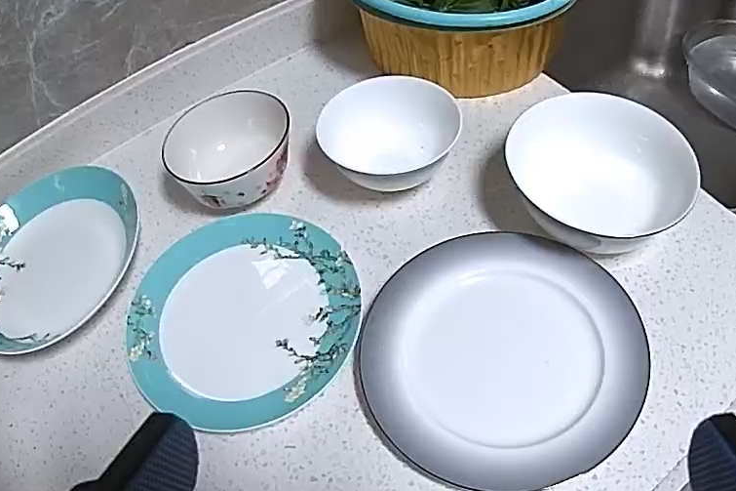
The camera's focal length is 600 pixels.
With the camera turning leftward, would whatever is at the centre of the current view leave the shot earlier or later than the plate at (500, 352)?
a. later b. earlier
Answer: a
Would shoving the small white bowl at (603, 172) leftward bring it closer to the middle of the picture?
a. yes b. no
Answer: a
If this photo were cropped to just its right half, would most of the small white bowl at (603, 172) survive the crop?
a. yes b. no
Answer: a
